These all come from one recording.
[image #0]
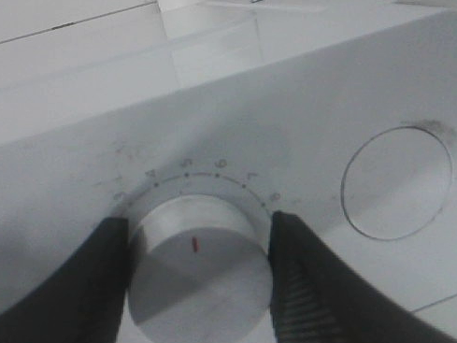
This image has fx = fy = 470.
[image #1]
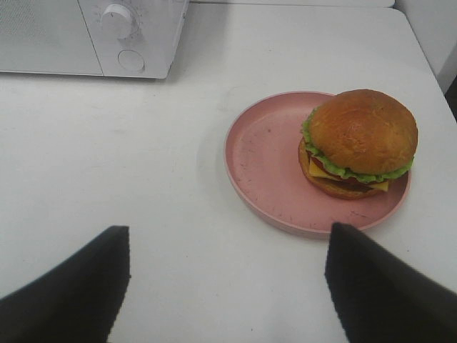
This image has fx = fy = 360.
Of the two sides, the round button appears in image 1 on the left.
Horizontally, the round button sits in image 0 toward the right.
